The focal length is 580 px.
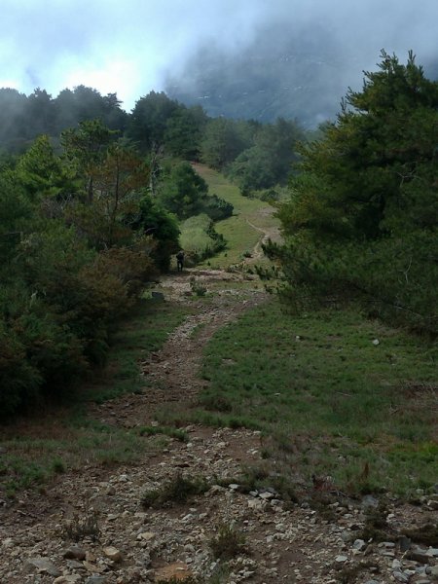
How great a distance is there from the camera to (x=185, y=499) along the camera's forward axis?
7.42m

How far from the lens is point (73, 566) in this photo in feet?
18.9

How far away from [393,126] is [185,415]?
909cm

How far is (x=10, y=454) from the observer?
8.82 m

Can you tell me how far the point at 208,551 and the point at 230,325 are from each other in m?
15.6

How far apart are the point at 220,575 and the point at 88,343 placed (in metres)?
10.1

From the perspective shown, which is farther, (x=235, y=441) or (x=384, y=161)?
(x=384, y=161)

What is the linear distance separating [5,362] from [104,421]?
7.50 ft

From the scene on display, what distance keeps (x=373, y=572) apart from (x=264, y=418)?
20.6 feet

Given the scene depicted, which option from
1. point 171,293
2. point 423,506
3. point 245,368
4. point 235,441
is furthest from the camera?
point 171,293

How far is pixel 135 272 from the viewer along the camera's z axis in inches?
893

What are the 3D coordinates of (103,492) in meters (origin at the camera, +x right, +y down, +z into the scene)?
(-1.53, 2.66, 7.70)

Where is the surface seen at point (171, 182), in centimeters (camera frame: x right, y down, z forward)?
(-450, -1044, 5525)

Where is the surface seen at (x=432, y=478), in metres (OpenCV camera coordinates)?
(3.00, 2.62, 8.15)

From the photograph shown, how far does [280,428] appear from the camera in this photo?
35.1 feet

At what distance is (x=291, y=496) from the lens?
23.9 feet

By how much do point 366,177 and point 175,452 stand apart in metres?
10.3

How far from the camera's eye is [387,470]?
843 cm

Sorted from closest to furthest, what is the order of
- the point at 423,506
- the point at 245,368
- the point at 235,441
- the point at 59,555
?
the point at 59,555
the point at 423,506
the point at 235,441
the point at 245,368

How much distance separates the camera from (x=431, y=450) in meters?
9.61

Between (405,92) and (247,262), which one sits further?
(247,262)

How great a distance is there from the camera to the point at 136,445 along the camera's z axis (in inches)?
377
